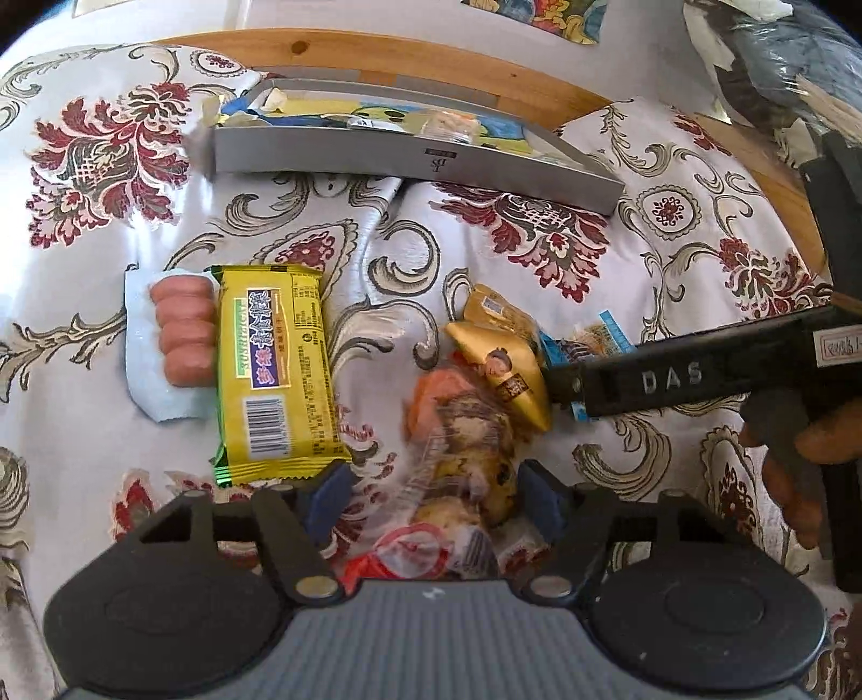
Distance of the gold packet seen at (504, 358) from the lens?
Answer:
0.177 m
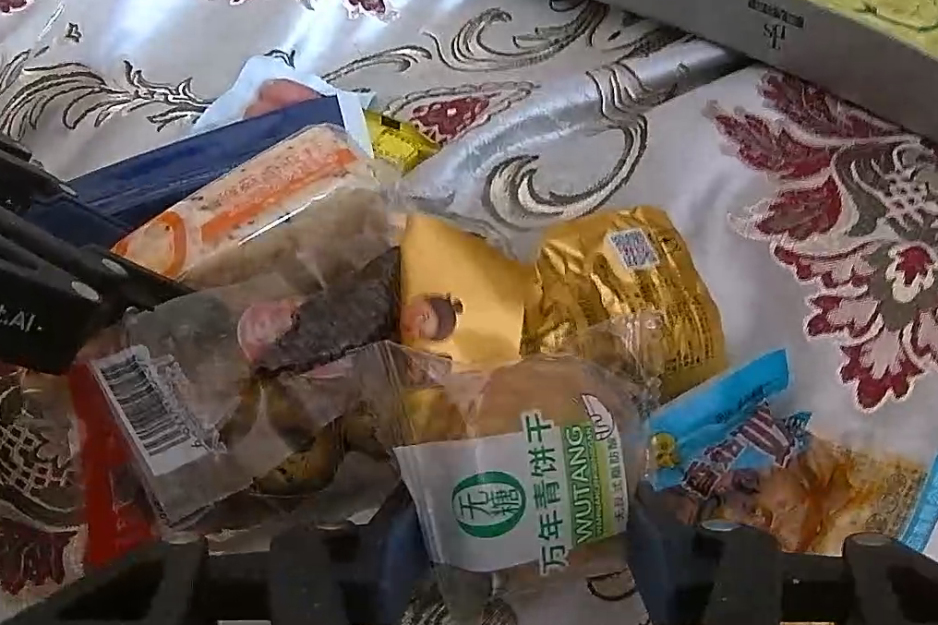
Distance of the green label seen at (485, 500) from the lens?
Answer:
0.119 m
